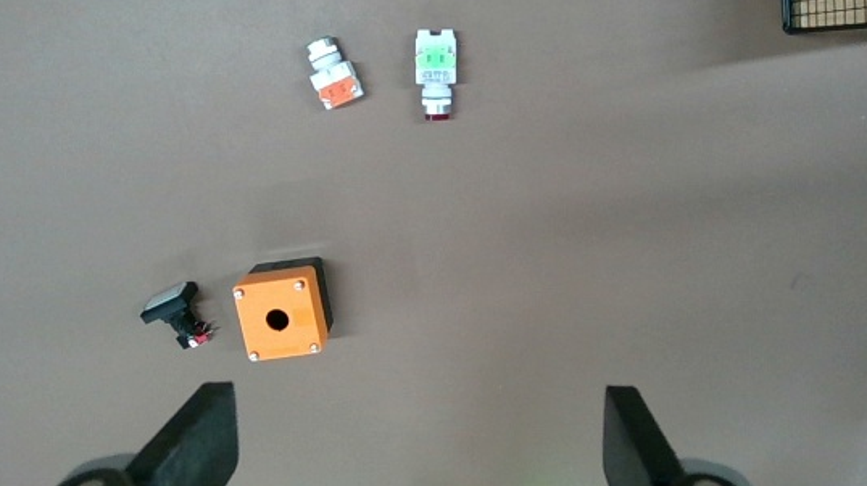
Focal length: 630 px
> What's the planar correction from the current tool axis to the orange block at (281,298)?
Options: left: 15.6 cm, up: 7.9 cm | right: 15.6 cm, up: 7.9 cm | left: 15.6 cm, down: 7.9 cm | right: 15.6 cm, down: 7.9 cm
left: 15.6 cm, down: 7.9 cm
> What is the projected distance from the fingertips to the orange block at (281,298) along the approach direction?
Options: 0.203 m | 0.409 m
0.409 m
